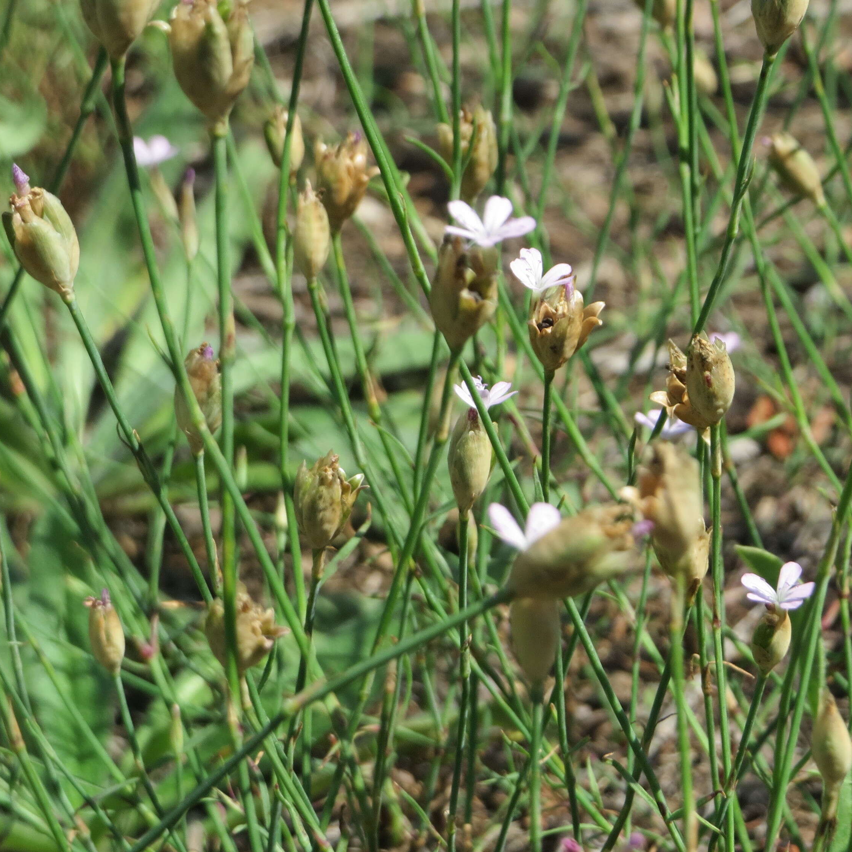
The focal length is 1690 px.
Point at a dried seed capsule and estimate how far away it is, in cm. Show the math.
Position in the image: (42, 236)
Edges: (14, 166), (69, 299)
Size in pixels = sqrt((69 - 14)^2 + (299 - 166)^2) = 144 px
Real size: about 1.5 cm
Distance from the camera = focal length * real size / size in pixels = 1690 * 1.5 / 144 = 17.6 cm
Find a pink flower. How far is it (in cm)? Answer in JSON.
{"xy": [489, 222], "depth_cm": 17.3}
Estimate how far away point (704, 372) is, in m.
0.18
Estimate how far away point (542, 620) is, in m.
0.16
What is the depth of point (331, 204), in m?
0.20
